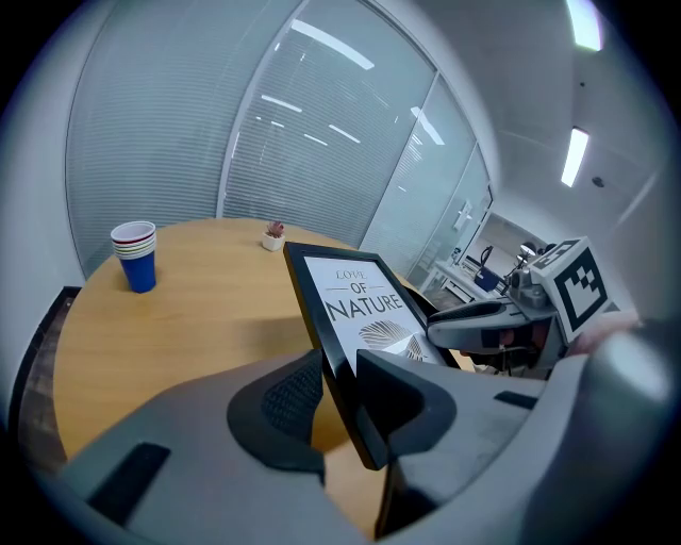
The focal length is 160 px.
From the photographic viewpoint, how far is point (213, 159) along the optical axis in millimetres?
585

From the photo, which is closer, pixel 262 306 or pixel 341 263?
pixel 341 263

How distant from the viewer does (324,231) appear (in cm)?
118.1

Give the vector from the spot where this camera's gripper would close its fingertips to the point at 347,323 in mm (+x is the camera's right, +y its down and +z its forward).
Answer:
(-1, -12, 19)

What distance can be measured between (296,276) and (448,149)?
2.055 m

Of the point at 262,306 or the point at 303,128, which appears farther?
the point at 303,128

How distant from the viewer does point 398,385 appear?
2.48 inches

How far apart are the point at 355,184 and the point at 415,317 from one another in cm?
112.6

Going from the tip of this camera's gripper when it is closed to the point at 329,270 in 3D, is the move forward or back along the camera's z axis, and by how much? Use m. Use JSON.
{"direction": "forward", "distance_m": 0.043}

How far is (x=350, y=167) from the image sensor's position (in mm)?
974

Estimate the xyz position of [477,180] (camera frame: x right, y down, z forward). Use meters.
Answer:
(2.093, -1.406, 1.782)

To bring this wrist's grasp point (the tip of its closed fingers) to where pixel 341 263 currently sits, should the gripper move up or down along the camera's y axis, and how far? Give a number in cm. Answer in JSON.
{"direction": "up", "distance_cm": 6.3}

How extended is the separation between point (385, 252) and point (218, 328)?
1.661 metres

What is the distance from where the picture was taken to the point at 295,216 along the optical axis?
1011mm

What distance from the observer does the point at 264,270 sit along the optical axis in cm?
37.4

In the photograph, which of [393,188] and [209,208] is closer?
[209,208]

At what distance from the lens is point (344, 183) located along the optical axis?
1.026 meters

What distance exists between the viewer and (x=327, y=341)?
11.2cm

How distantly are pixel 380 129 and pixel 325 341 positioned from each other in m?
1.331

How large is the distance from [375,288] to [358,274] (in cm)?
2.4

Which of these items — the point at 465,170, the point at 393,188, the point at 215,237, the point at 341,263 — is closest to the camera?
the point at 341,263

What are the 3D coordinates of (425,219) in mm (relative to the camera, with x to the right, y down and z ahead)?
(1001, -620, 1690)

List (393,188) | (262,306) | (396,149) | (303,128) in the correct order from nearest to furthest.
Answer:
(262,306) < (303,128) < (396,149) < (393,188)

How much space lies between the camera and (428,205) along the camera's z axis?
157.5 cm

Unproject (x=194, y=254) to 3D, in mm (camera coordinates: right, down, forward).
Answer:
(-349, -43, 307)

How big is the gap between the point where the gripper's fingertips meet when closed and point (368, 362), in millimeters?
26

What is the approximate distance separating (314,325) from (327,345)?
1.8 centimetres
